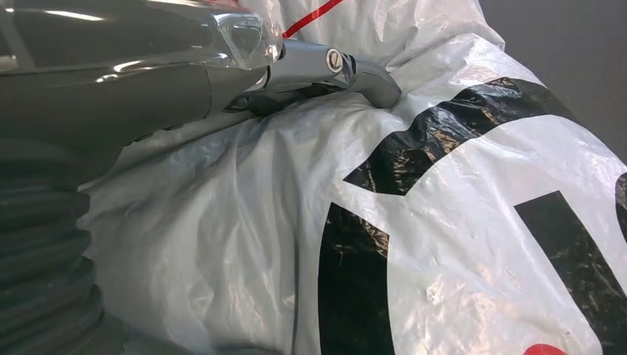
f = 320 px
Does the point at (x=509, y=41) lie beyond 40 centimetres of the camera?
No
